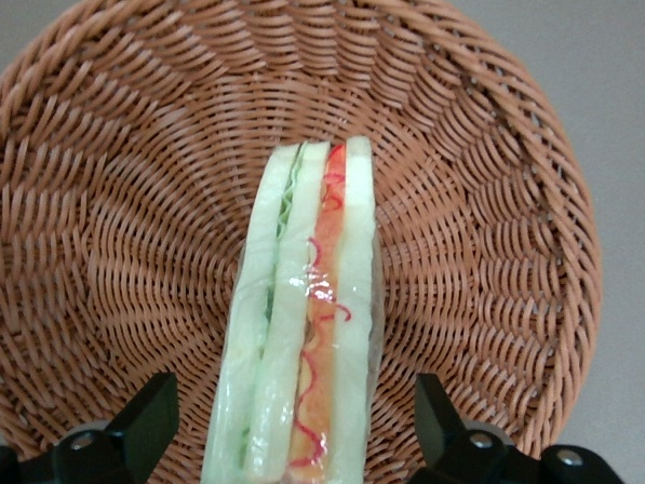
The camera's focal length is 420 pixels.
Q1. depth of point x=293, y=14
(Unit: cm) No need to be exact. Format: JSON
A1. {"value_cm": 18}

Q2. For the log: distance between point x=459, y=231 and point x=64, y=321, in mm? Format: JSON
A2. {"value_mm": 217}

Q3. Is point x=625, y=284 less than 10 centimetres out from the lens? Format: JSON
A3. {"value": false}

